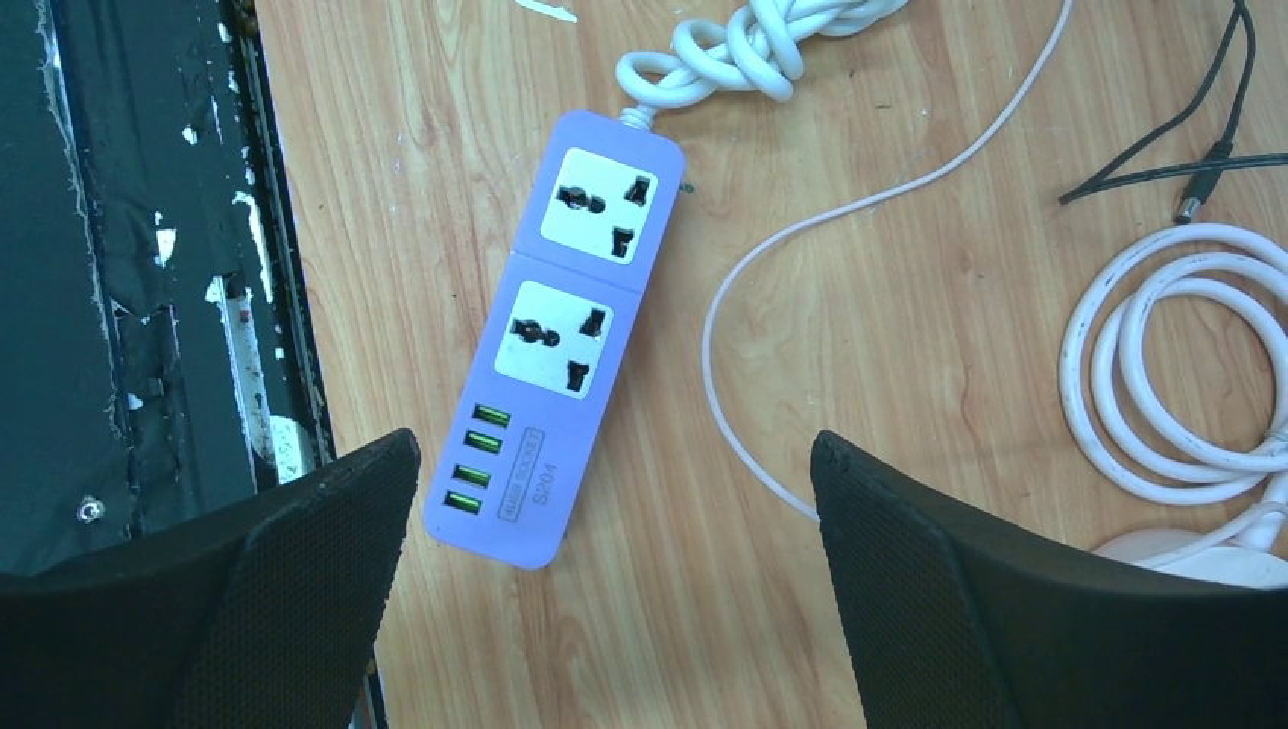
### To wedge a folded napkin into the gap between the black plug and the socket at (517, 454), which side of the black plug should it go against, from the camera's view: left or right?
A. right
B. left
B

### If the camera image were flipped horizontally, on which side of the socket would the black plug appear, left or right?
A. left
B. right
A

